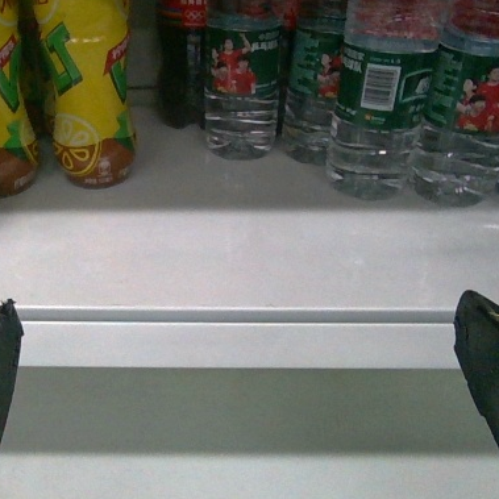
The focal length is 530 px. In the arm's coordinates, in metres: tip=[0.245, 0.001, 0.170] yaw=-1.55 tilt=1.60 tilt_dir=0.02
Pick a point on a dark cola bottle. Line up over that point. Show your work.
Dark cola bottle: pixel (183, 12)
Where the gripper would land: below the image
Offset right in the image ~ -0.010 m
Offset up in the image ~ 0.414 m
Image right, in the arm's axes = (cos(yaw), sin(yaw)) = (cos(-1.55), sin(-1.55)) = (0.021, -1.000)
Image up, in the arm's axes = (-sin(yaw), cos(yaw)) = (1.000, 0.021)
Move = offset right * image right + offset up * image up = -0.010 * (0.021, -1.000) + 0.414 * (1.000, 0.021) = (0.414, 0.019) m
New position = tip + move = (0.245, 0.001) + (0.414, 0.019) = (0.659, 0.020) m
Distance to move = sqrt(0.414**2 + 0.019**2) = 0.414 m
Lined up to begin with (within 0.02 m)? 0.414 >= 0.02, so no
